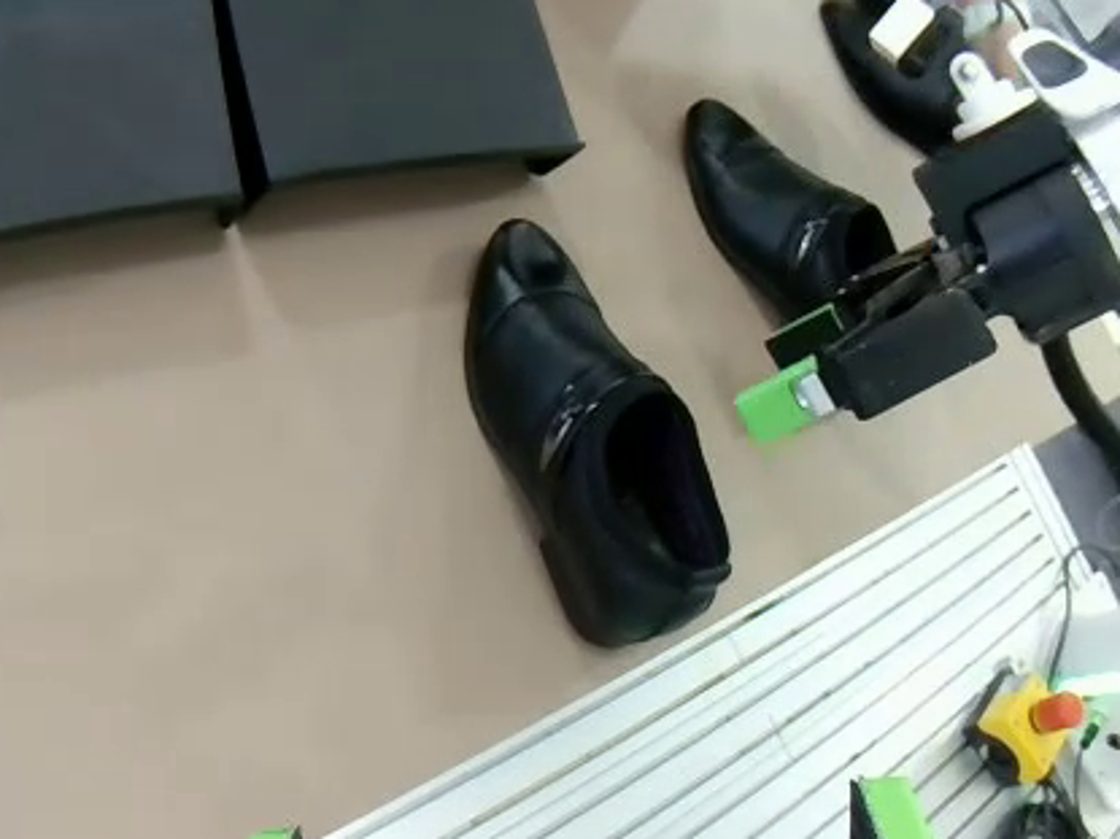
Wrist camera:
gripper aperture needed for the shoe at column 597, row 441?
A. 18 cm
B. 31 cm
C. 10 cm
C

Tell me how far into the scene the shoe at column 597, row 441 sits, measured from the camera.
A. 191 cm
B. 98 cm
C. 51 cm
C

